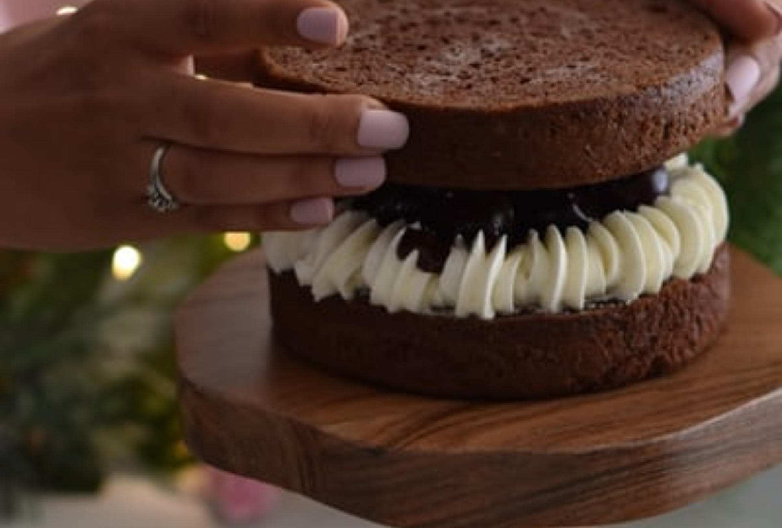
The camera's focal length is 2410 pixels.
> Which has the bigger maximum extent, the silver ring or the bottom cake layer near (506, 339)?
a. the bottom cake layer b. the silver ring
a
> Need to know how long the white buttercream swirl is before moving on.
a. 80 mm b. 147 mm c. 270 mm d. 44 mm
b
> What is the depth value of the white buttercream swirl?
a. 529 mm b. 780 mm
b
